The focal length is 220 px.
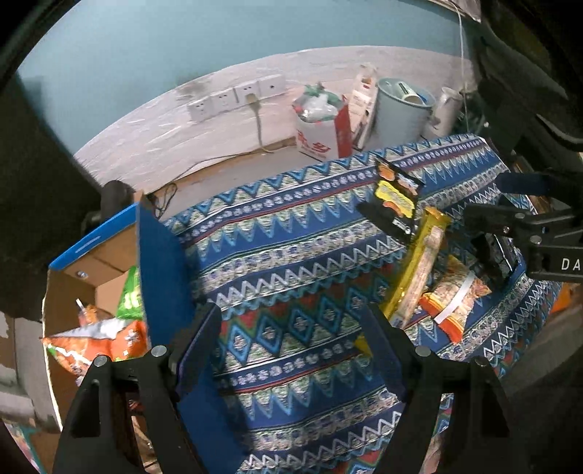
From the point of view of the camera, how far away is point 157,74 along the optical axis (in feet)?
1.478

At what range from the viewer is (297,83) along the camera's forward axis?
2.145 feet

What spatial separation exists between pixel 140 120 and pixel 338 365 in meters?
0.874

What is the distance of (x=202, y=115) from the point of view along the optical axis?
65.1 cm

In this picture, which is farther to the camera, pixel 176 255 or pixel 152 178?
pixel 152 178

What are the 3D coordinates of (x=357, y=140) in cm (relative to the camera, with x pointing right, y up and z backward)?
(27.0, 42.2, -80.0)

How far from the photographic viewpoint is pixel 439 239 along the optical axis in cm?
24.5

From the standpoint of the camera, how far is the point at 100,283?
0.285m

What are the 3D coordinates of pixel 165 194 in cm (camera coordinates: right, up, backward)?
(-54.9, 22.8, -85.9)

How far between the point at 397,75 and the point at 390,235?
87.6 centimetres

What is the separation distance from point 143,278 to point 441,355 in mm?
333

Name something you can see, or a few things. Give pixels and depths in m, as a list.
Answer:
- box (160, 262): 0.214 m

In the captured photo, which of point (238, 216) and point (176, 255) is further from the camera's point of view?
point (238, 216)

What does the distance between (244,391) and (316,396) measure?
3.11 inches

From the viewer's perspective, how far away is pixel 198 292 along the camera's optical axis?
267mm

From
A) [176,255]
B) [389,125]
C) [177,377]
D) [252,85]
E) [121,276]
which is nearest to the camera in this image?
[177,377]

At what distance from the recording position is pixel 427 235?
248mm

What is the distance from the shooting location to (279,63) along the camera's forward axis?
0.566 metres
